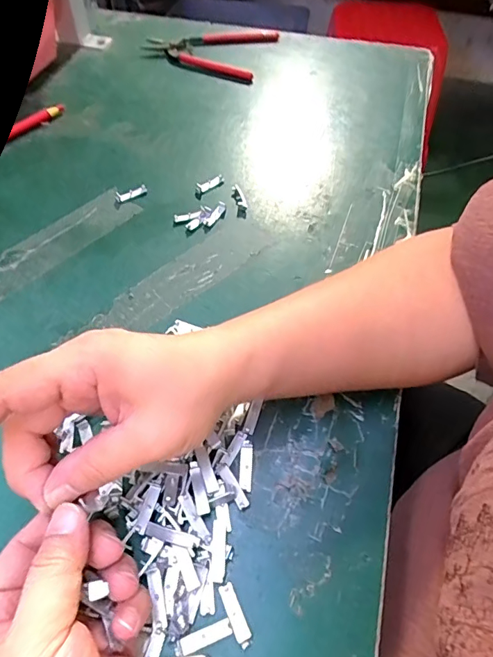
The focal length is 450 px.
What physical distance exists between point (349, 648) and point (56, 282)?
30.9 centimetres

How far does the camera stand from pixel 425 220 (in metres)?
1.67

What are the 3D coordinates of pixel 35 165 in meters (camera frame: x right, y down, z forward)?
(-0.202, -0.155, 0.430)

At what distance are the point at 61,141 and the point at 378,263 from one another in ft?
1.15

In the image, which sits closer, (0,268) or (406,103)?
(0,268)

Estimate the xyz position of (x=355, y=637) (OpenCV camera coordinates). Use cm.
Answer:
(5.4, 15.3, 22.4)

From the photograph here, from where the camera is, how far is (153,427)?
0.20 metres

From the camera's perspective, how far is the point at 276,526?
25.3 centimetres

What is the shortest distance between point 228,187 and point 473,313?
0.24m

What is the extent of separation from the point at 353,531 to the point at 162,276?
0.23 meters

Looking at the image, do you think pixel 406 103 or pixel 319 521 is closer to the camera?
pixel 319 521

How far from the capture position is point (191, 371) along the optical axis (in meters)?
0.21

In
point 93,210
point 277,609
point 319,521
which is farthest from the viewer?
point 93,210

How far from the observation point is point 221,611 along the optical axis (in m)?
0.23

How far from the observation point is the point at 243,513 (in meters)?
0.26

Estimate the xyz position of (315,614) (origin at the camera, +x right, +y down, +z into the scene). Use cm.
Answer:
(3.5, 14.5, 22.9)

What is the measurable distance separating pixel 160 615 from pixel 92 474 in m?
0.08

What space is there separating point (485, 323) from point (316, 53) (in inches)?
18.58

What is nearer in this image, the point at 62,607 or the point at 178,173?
the point at 62,607

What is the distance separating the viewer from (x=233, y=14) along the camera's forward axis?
164.4cm

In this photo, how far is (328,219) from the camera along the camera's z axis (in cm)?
39.2

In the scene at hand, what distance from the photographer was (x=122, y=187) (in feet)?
1.37

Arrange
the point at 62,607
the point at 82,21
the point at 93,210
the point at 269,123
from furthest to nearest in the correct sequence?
the point at 82,21 > the point at 269,123 > the point at 93,210 > the point at 62,607
